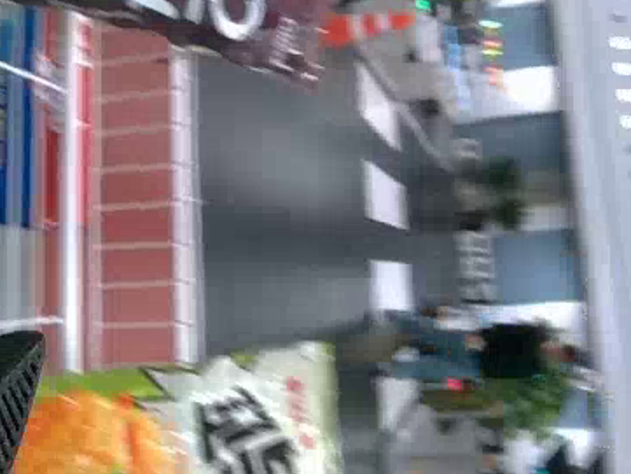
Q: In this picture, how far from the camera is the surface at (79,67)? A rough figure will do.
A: Maybe 50 cm.
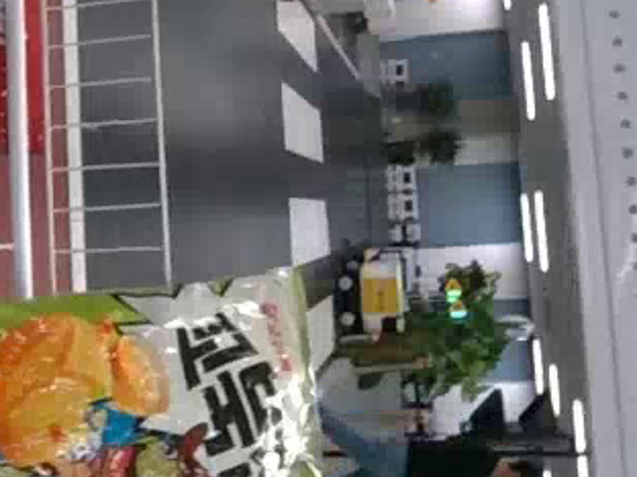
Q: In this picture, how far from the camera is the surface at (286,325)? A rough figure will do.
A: Maybe 50 cm.
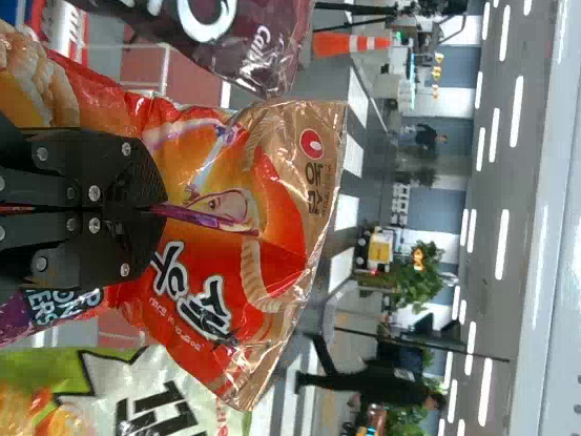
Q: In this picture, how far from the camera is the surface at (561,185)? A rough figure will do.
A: Maybe 22 cm.
